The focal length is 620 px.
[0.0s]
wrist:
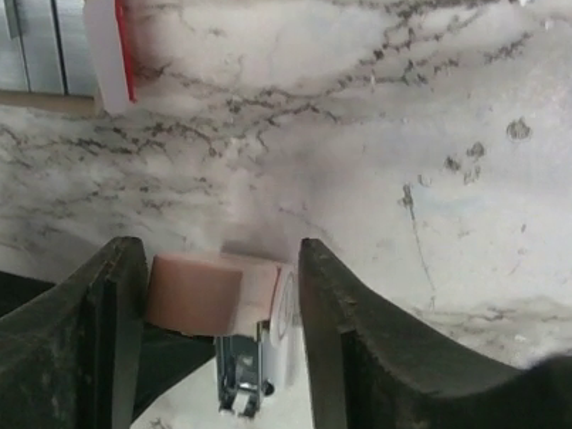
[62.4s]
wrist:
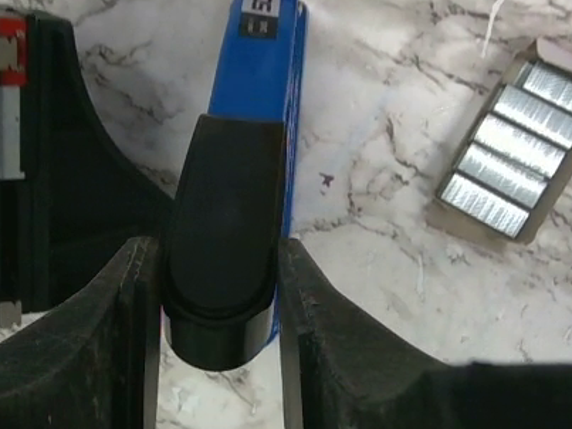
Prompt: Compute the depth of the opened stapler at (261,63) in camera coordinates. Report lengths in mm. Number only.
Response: 179

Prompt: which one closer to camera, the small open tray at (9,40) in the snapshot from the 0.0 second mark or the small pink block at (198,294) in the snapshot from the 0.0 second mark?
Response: small pink block

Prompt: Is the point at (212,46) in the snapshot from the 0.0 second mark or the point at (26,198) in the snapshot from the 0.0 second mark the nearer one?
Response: point at (212,46) in the snapshot from the 0.0 second mark

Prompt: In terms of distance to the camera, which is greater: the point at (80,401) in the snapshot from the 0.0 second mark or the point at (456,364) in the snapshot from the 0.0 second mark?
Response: point at (80,401) in the snapshot from the 0.0 second mark

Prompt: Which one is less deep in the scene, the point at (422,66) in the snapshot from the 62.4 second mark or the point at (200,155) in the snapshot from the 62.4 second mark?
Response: point at (200,155) in the snapshot from the 62.4 second mark

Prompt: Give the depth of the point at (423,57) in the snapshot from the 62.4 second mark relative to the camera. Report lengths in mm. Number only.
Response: 255

